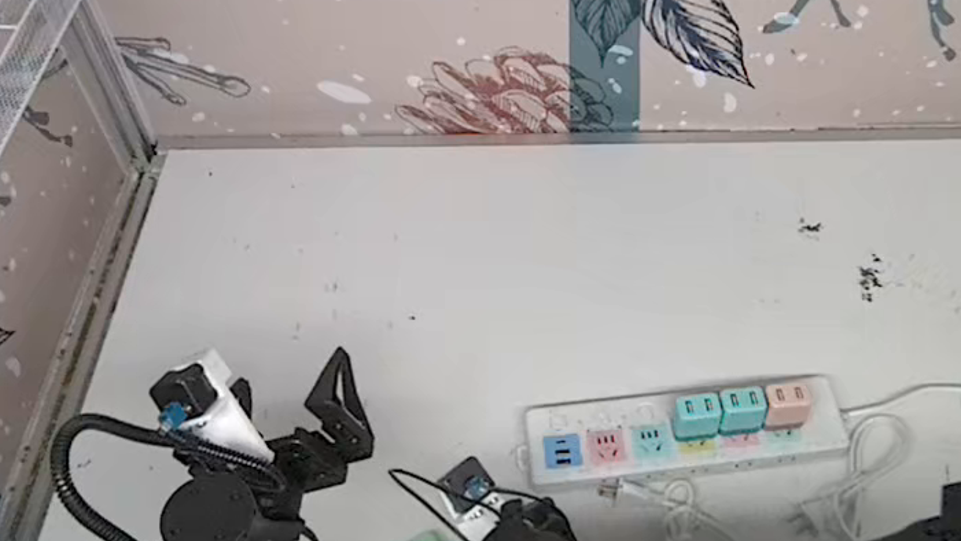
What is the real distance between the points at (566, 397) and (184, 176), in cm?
56.7
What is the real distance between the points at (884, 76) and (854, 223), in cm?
20.2
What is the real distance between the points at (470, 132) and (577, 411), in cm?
44.4
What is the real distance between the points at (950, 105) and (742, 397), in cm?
55.7
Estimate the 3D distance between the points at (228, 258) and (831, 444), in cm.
68.9
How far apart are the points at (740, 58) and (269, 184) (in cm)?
59.1
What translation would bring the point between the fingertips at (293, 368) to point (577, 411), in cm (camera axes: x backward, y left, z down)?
-14.7, -23.4, 6.3
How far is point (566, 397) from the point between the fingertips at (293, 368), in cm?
29.0
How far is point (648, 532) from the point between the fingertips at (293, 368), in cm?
35.7
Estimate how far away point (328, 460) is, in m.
0.738
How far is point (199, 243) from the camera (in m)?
1.147
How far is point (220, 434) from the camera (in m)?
0.708
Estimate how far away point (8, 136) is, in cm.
81.2
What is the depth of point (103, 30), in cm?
114.4
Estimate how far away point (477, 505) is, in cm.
72.9
